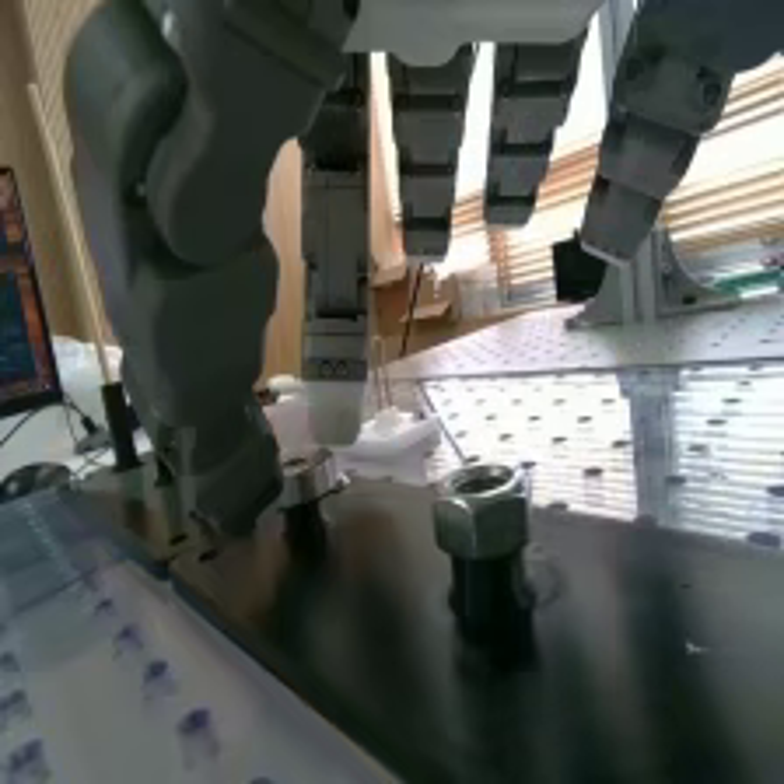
A grasp on the large hex nut @ (481, 512) requires a jaw opening of about 1.7 cm.
Between the monitor @ (29, 369) and the large hex nut @ (481, 512), the distance is 98.4 cm.
